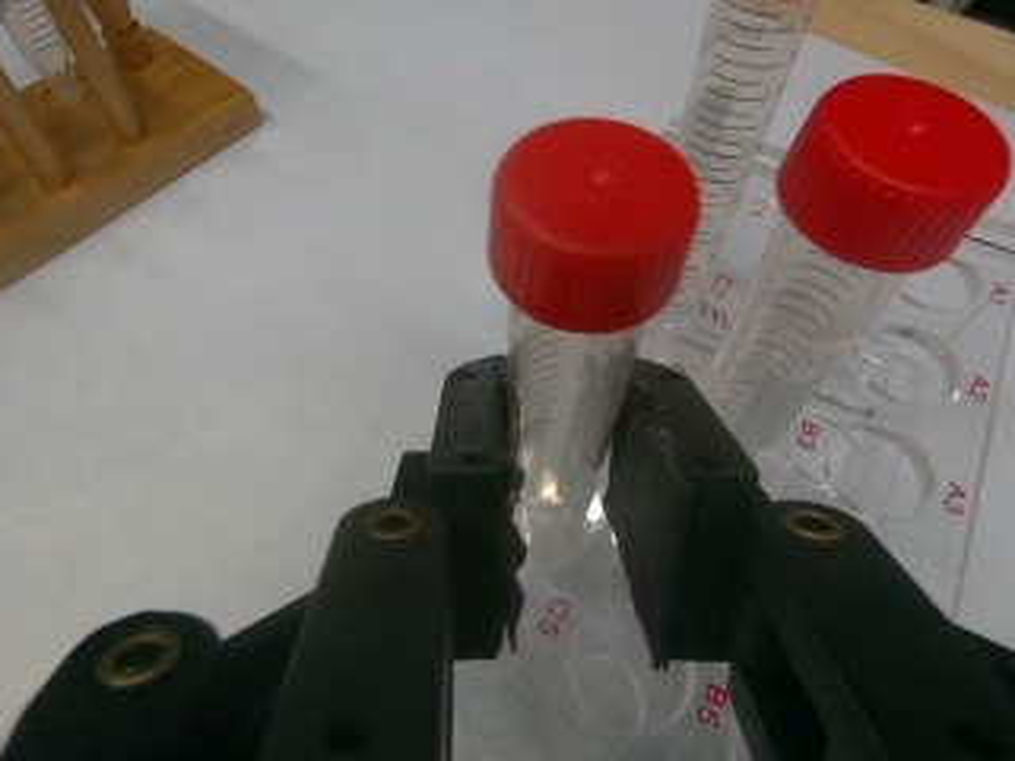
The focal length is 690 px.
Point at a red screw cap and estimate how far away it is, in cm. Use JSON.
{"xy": [594, 198], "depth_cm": 5.2}
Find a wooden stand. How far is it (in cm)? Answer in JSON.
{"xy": [198, 112], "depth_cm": 24.8}
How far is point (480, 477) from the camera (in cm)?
7.5
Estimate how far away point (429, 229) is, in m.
0.238
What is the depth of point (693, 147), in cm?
13.6
